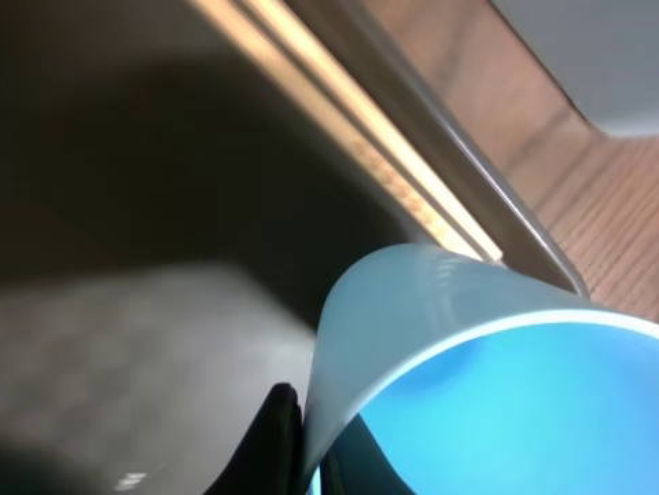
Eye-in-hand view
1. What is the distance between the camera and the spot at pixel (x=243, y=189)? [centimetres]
14.5 centimetres.
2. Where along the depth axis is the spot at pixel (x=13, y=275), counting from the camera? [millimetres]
133 millimetres.
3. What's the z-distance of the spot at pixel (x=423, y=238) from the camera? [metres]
0.167 metres.
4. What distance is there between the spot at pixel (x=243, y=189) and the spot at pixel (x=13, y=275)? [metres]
0.076 metres.
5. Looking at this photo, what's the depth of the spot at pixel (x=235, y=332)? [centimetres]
15.6 centimetres.
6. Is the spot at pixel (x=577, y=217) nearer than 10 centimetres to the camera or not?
No.
